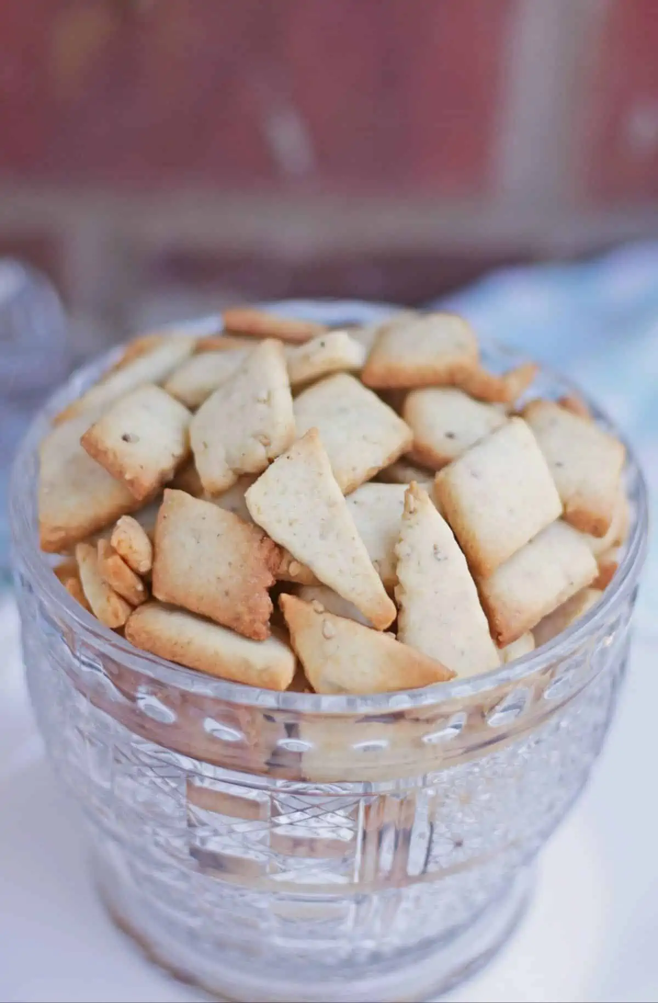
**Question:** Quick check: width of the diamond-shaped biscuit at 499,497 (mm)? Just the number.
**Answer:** 26

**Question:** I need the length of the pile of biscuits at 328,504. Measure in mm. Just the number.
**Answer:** 120

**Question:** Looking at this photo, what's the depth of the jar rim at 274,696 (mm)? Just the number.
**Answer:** 317

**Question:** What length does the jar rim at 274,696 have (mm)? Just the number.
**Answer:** 124

